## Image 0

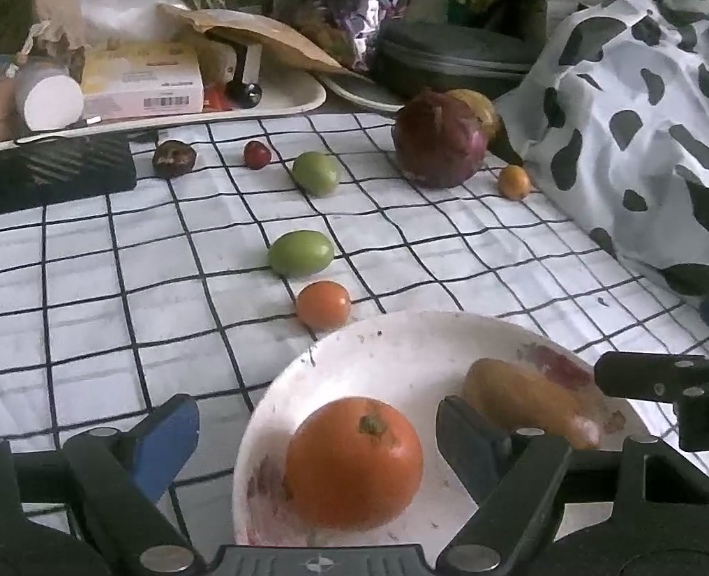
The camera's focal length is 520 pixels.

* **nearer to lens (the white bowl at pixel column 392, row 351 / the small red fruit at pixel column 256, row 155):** white bowl
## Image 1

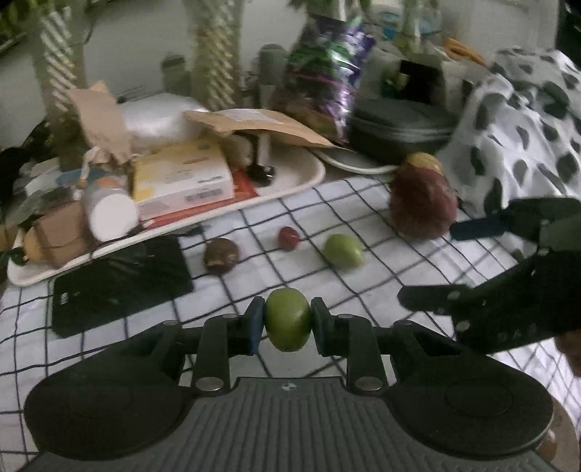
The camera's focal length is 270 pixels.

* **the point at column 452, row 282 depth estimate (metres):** 0.227
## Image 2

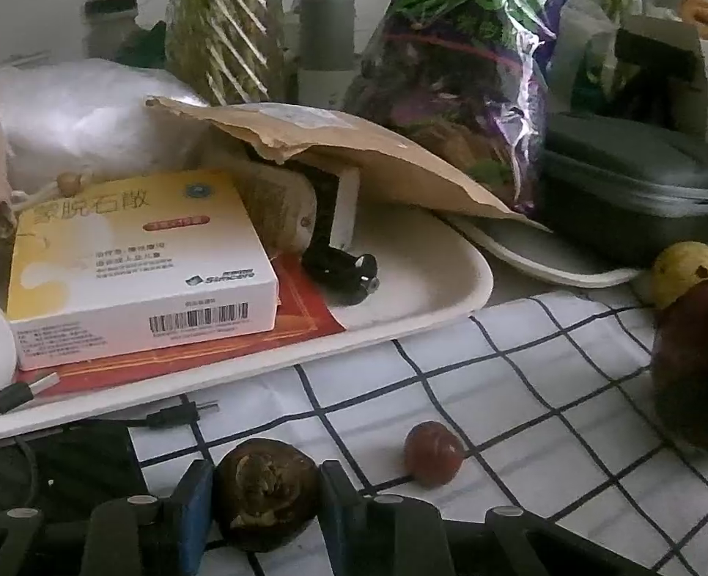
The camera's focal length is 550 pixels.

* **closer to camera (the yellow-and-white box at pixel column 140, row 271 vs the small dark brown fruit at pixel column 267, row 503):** small dark brown fruit
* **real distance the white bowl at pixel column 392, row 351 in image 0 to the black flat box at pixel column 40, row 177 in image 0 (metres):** 0.271
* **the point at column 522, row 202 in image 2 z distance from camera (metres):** 0.314
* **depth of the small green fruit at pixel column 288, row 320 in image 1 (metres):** 0.133
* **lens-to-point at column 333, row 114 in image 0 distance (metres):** 0.474
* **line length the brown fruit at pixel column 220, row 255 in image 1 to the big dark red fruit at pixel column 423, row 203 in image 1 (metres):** 0.188
